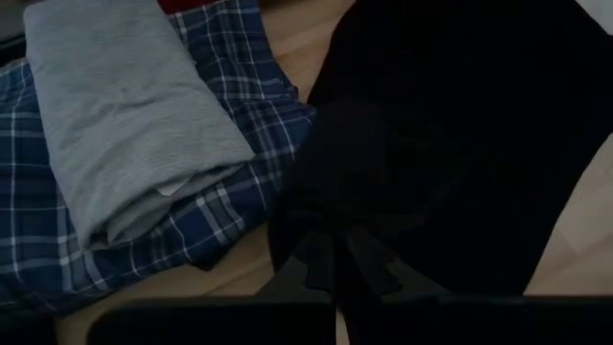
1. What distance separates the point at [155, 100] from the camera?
24.0cm from the camera.
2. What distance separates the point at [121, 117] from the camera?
23.0cm from the camera.
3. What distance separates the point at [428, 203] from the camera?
32.2cm from the camera.
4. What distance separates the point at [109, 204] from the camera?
20.9cm from the camera.
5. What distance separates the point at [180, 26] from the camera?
33.4cm from the camera.
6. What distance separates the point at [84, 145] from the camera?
22.0cm from the camera.
